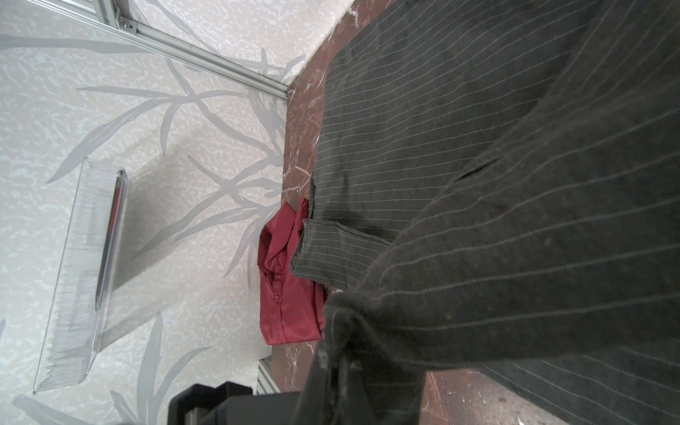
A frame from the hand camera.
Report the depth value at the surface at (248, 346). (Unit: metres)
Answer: 0.645 m.
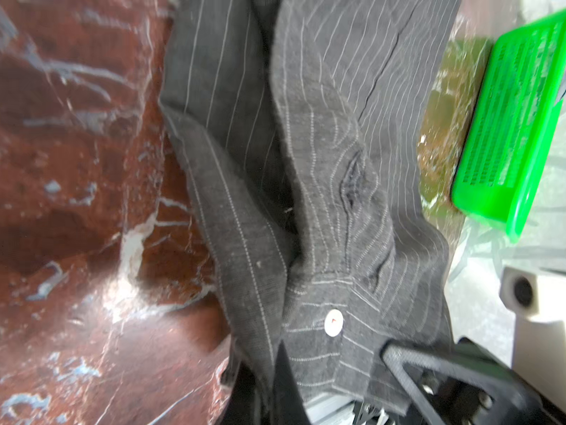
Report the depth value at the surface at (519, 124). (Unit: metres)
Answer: 0.410 m.
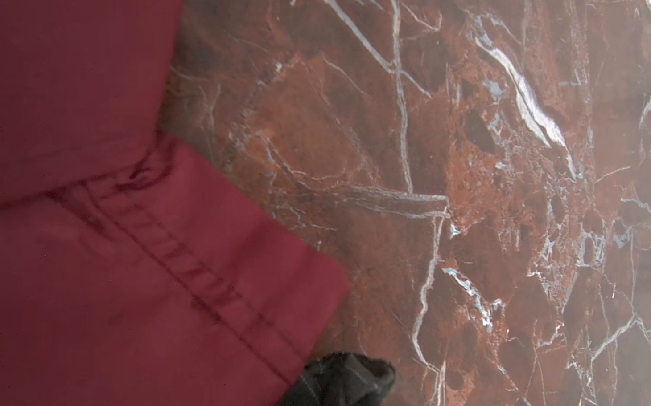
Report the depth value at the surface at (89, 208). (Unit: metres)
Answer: 0.075 m.
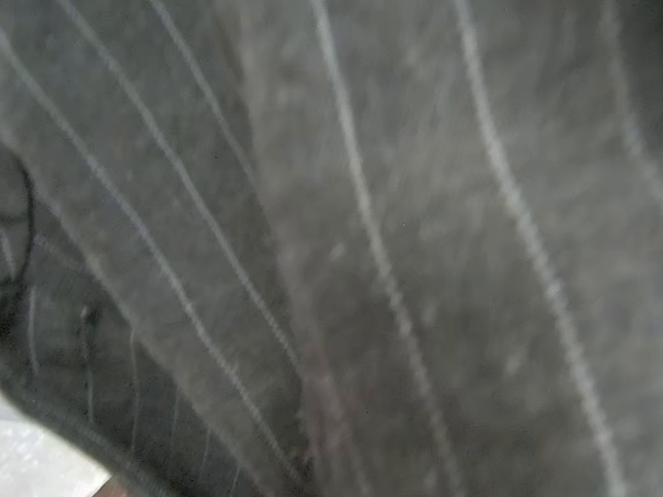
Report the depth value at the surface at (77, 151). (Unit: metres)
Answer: 0.082 m.
